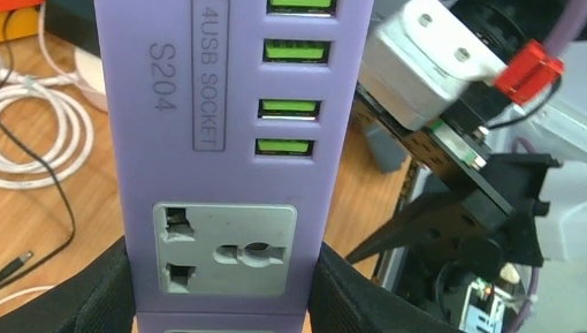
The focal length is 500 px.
Give me the depth of the spot at (51, 2). Measure in centimetres. Digits only.

41.1

Estimate how far from the lens the spot at (197, 32) is. Measure in centimetres. Digits only.

8.9

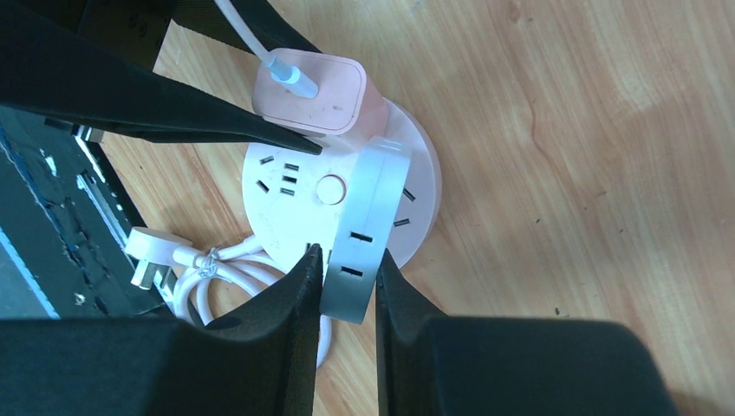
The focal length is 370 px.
Give me the depth of the spot at (471, 49). Measure in centimetres. Digits only.

18.0

Estimate how far from the lens the spot at (311, 301) is. Measure in centimetres. Digits only.

11.1

